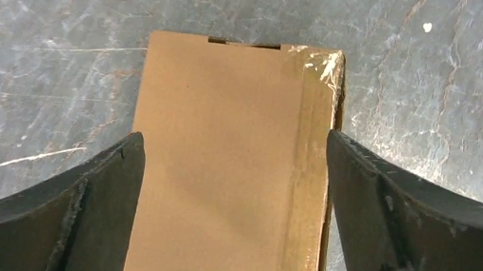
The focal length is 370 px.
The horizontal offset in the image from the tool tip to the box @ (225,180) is 7 millimetres to the left.
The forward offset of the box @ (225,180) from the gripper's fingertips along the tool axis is 31 millimetres.
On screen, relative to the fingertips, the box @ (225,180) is lower.
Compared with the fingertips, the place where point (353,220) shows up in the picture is lower.
